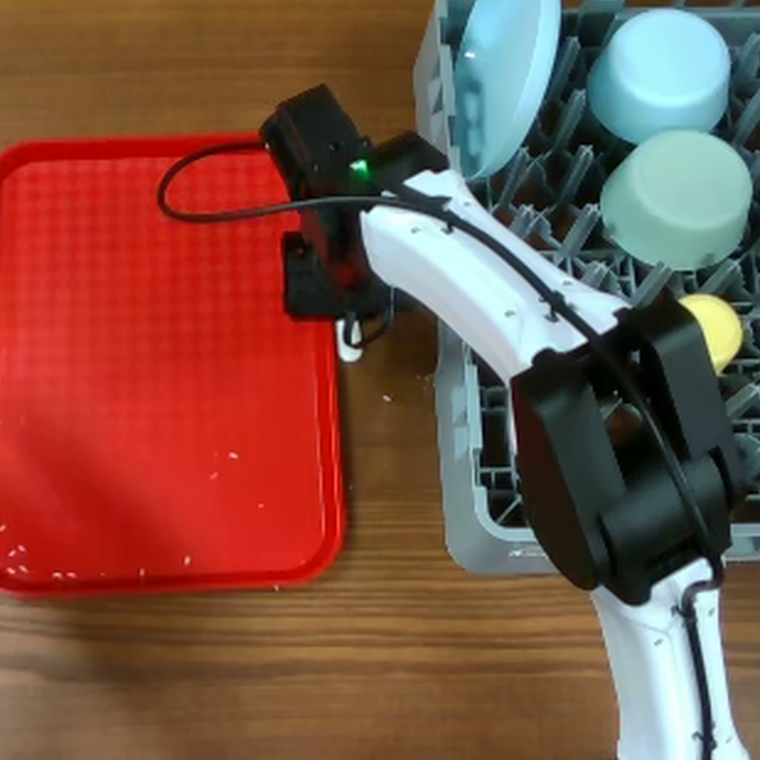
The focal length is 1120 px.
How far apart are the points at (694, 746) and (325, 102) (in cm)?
46.0
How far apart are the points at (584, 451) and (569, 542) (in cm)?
5.7
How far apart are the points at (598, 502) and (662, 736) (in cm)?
18.5
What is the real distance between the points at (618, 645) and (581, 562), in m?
0.094
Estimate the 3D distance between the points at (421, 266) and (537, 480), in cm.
14.6
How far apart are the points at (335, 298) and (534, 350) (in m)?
0.319
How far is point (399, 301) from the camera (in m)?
0.854
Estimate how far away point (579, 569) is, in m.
0.562
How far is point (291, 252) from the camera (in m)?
0.858
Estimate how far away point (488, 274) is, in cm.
58.7
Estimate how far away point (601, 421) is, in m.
0.522
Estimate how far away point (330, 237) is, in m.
0.687
